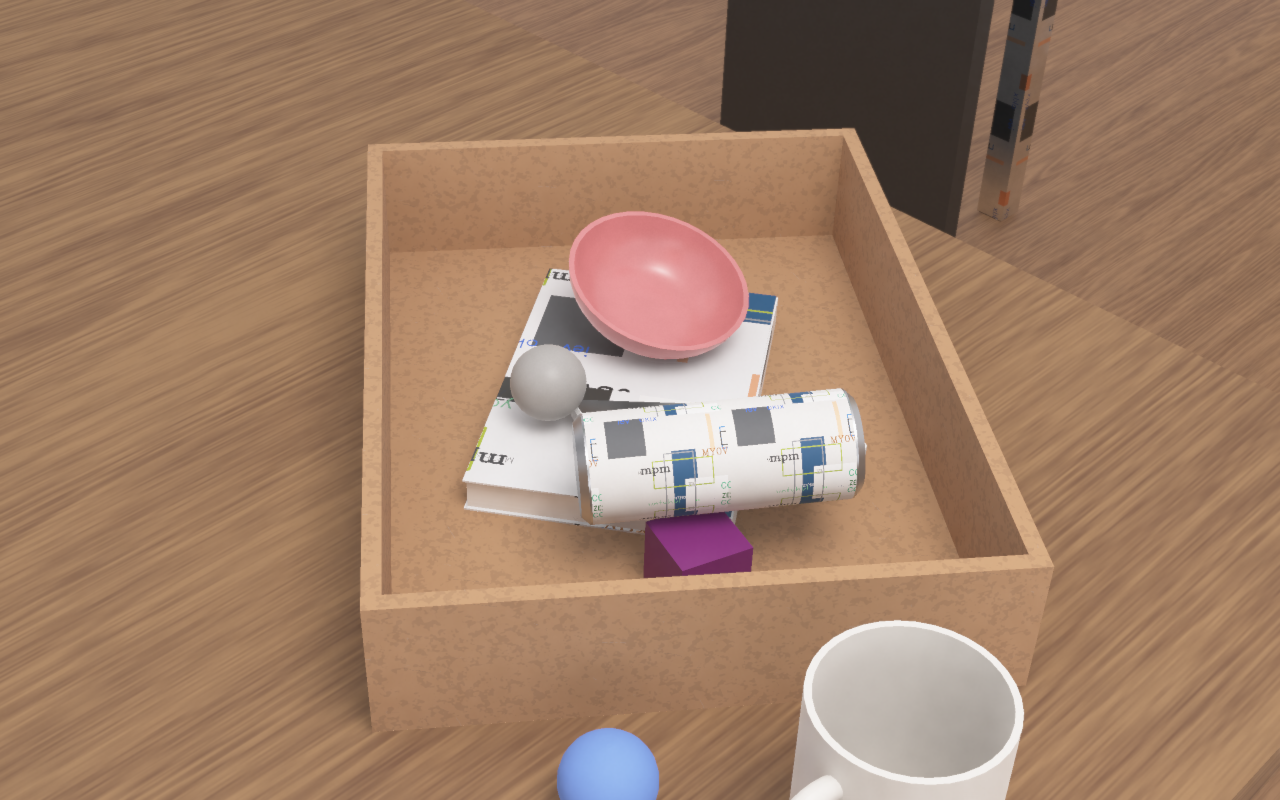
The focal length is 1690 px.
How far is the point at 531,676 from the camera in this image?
0.740 meters

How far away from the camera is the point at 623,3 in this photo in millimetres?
2954

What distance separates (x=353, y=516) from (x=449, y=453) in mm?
66

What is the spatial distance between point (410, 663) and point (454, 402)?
0.238m

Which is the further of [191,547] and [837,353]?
[837,353]

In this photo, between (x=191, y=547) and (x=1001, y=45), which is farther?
(x=1001, y=45)

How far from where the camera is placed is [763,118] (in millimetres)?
2411

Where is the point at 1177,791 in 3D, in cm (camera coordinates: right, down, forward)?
(23.4, 17.1, 73.6)

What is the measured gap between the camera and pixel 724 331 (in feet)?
3.089

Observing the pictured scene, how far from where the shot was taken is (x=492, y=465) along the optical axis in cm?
86.4

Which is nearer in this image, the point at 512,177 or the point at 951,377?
the point at 951,377

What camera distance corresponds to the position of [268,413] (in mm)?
929

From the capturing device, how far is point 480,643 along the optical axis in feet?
2.376

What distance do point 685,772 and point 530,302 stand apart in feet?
1.206

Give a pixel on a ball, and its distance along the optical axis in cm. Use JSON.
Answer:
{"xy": [548, 382], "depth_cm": 85.8}

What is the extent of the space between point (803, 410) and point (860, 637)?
14.9 cm

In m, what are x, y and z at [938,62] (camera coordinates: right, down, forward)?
(0.379, -0.428, 2.143)

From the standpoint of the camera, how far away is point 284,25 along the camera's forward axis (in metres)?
1.318
